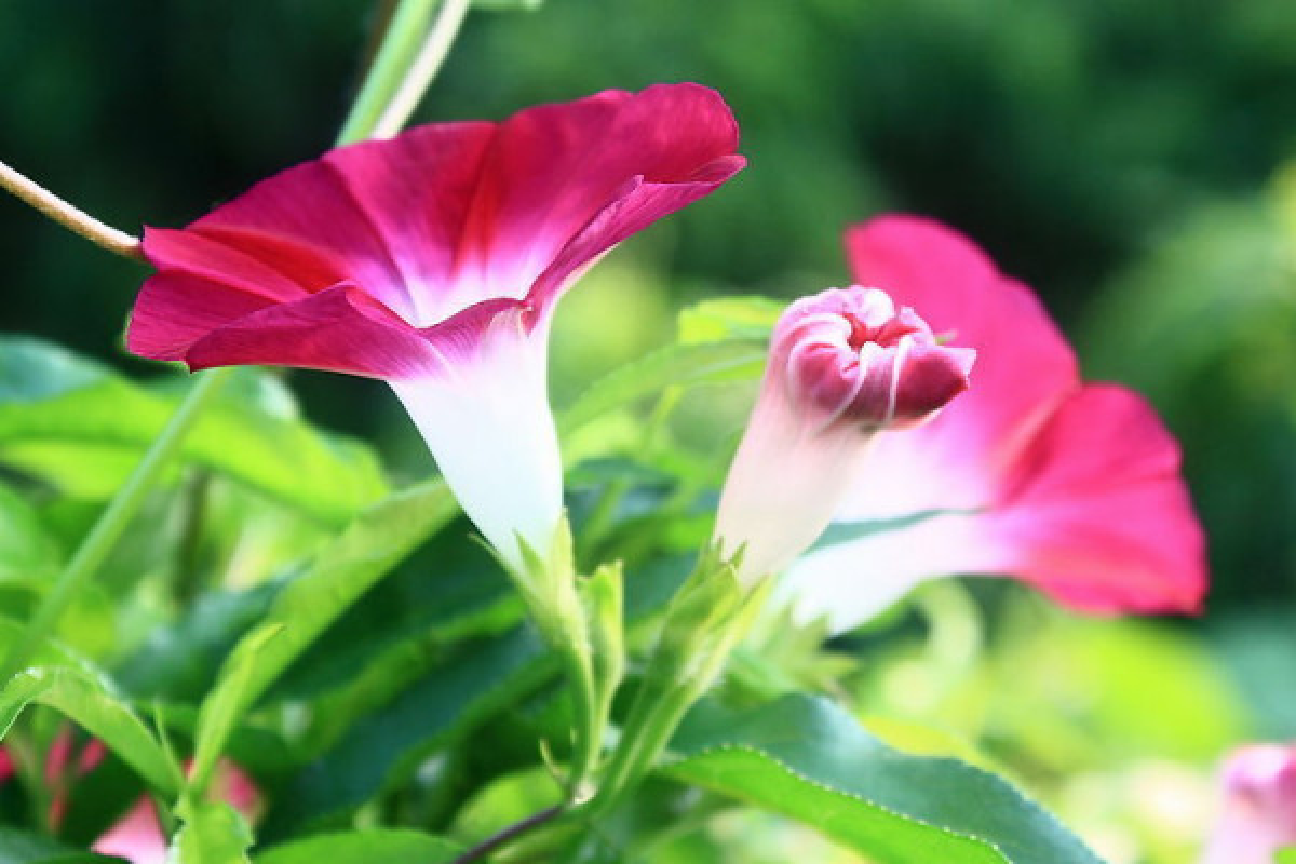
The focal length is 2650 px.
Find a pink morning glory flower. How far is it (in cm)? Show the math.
Position in the image: (439, 271)
Edge pixels: (137, 353), (741, 167)
Size in the image = sqrt((741 - 137)^2 + (353 - 167)^2) = 632 px
Real size: about 6.1 cm
Depth = focal length * real size / size in the image = 2650 * 6.1 / 632 = 25.6 cm
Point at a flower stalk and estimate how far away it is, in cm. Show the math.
Position in the image: (577, 642)
Edge pixels: (562, 521), (590, 793)
Size in the image = sqrt((590 - 562)^2 + (793 - 521)^2) = 273 px
Real size: about 2.7 cm
Depth = focal length * real size / size in the image = 2650 * 2.7 / 273 = 26.2 cm
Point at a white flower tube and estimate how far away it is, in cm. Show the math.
Position in the image: (828, 417)
Edge pixels: (733, 554), (903, 307)
Size in the image = sqrt((903 - 733)^2 + (554 - 307)^2) = 300 px
Real size: about 2.8 cm
Depth = focal length * real size / size in the image = 2650 * 2.8 / 300 = 24.7 cm
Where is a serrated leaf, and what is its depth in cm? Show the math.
Position in the image: (318, 605)
Edge pixels: (195, 774), (435, 482)
Size in the image = sqrt((435 - 195)^2 + (774 - 482)^2) = 378 px
Real size: about 3.9 cm
Depth = focal length * real size / size in the image = 2650 * 3.9 / 378 = 27.3 cm
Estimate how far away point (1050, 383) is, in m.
0.310
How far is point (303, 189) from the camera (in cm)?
25.4
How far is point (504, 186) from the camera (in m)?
0.257
